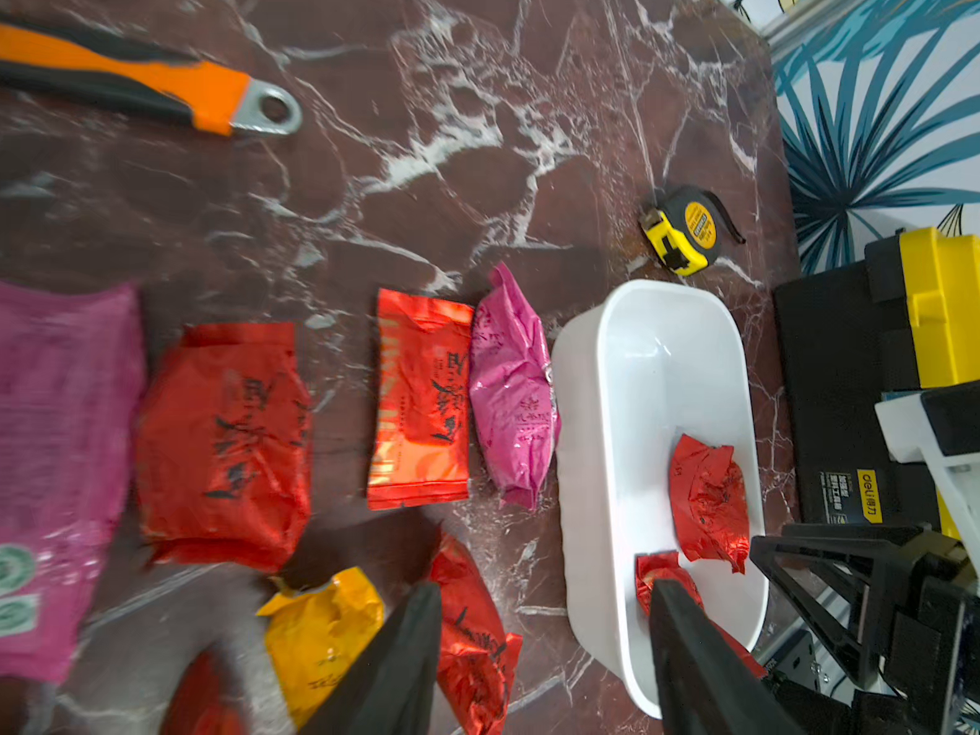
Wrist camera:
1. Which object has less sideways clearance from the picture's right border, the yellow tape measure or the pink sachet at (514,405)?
The yellow tape measure
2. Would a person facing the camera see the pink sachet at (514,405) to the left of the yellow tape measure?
No
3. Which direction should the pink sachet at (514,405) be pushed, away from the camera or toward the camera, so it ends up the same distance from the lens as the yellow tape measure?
Away from the camera
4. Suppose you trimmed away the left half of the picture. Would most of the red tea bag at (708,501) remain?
Yes
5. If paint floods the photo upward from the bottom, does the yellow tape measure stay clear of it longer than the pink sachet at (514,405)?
Yes
